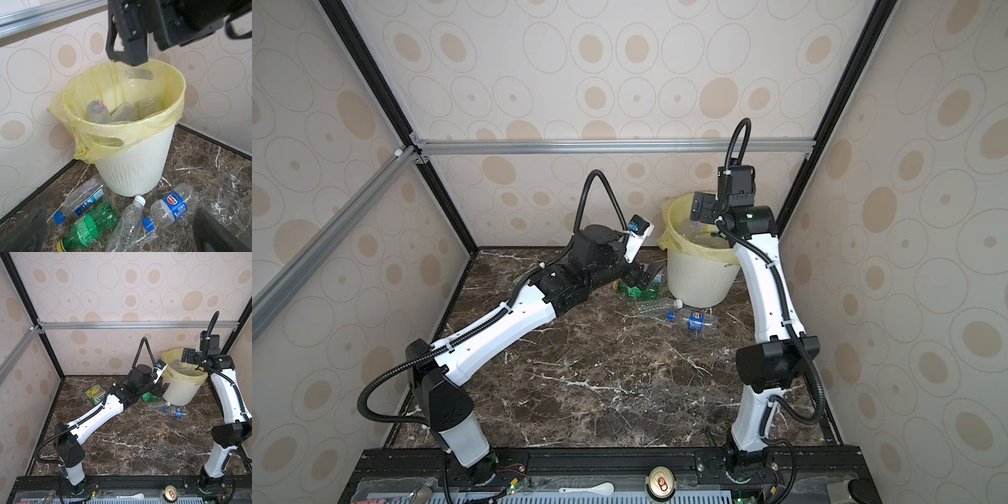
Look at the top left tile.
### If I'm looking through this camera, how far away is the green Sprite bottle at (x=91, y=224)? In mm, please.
Looks like 362mm.

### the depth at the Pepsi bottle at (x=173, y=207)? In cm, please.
The camera is 36.9cm from the Pepsi bottle at (x=173, y=207).

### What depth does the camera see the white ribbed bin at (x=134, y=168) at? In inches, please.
Maybe 13.1in.

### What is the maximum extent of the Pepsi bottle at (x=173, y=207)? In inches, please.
Roughly 6.1in.

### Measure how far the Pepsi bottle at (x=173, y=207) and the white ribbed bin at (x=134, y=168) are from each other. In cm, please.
Close to 14.7cm.

